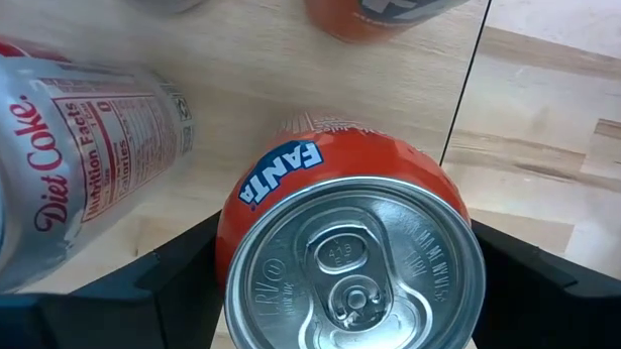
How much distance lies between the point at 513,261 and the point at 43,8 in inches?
8.96

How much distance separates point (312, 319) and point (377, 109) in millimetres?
139

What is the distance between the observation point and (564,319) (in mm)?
64

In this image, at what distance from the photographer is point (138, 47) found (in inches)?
6.76

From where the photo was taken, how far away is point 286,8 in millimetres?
172

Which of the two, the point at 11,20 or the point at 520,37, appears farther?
the point at 520,37

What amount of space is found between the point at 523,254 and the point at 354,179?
0.151 feet

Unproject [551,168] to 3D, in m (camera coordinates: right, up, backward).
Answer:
(0.194, 0.004, -0.259)

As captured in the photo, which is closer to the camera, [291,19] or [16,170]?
[16,170]

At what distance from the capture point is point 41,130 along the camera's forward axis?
0.255ft

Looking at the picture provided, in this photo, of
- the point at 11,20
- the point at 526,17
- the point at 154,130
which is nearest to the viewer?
the point at 154,130

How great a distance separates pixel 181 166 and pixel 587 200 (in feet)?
1.033

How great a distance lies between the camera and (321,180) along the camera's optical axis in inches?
2.67

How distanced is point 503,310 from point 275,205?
0.206ft

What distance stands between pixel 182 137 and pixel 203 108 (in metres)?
0.027

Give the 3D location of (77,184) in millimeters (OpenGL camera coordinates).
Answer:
(-60, -2, -84)

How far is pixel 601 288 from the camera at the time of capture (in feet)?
0.201

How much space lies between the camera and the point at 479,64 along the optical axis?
236 millimetres

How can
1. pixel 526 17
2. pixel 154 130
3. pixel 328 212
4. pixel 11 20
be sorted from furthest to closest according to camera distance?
pixel 526 17
pixel 11 20
pixel 154 130
pixel 328 212

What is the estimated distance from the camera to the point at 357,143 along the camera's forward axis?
7.6 centimetres

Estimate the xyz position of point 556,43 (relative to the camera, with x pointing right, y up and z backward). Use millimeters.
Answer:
(181, 96, -236)

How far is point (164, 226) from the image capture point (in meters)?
0.245

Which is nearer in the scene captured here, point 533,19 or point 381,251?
point 381,251
